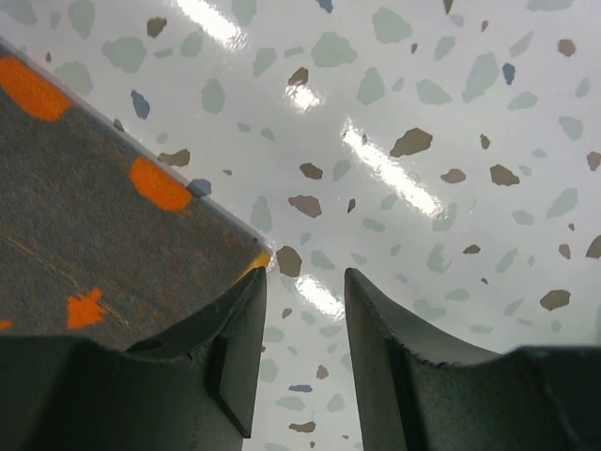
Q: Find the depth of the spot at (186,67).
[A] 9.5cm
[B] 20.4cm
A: B
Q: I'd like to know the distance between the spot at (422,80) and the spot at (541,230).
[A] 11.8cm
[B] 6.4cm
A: A
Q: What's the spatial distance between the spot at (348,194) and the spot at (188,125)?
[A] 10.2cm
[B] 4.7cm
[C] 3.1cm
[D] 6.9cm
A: A
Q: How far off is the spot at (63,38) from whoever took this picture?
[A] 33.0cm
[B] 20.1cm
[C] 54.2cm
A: B
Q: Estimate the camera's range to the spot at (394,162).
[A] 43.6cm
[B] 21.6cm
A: B
